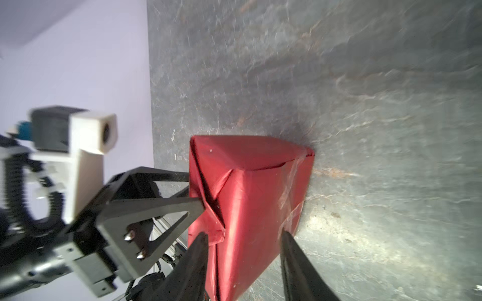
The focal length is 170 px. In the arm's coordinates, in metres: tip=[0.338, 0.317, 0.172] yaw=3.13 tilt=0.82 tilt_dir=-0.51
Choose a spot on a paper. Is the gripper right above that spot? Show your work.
Paper: at (260, 195)
Going straight down, the gripper lands at: (328, 177)
Error right in the image ~ -0.023 m
Error up in the image ~ 0.005 m (measured parallel to the ground, though from here the point appears below the landing spot)
Image right, in the arm's axes = (cos(yaw), sin(yaw)) = (cos(3.13), sin(3.13)) = (-1.000, 0.012)
Image up, in the arm's axes = (-sin(yaw), cos(yaw)) = (-0.012, -1.000)
Move = error right * image right + error up * image up = -0.023 * (-1.000, 0.012) + 0.005 * (-0.012, -1.000) = (0.023, -0.005) m
Goal = tip + move = (0.338, 0.317) + (0.023, -0.005) = (0.361, 0.312) m
Distance to move = sqrt(0.023**2 + (-0.005)**2) = 0.024 m
Lined up (within 0.02 m)? 0.024 >= 0.02, so no
